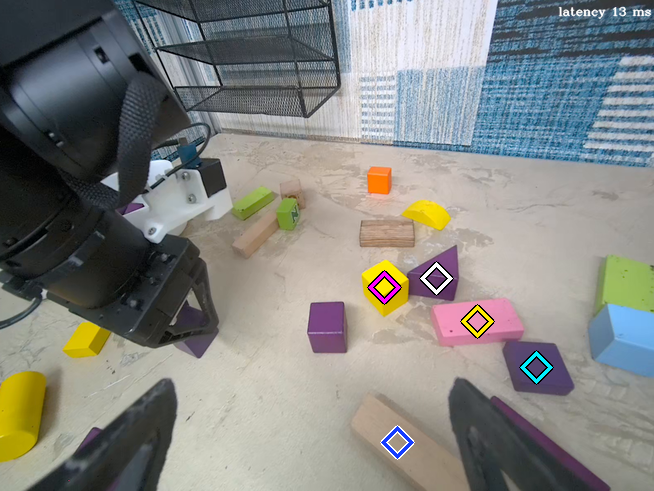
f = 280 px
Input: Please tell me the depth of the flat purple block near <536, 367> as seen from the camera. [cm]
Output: Approximately 19.1 cm.
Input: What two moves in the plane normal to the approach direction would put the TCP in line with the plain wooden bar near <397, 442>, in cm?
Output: 5.2 cm right and 9.6 cm down.
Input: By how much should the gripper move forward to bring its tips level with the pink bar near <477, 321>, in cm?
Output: Approximately 11.0 cm.
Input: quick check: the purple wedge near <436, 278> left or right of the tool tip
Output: Right.
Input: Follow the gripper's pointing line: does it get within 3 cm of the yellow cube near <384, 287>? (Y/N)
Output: N.
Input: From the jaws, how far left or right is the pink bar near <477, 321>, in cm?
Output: 13.0 cm right.
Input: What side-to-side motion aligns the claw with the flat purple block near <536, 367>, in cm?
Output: 15.2 cm right.
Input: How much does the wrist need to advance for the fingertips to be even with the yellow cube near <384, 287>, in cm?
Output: Approximately 13.8 cm.
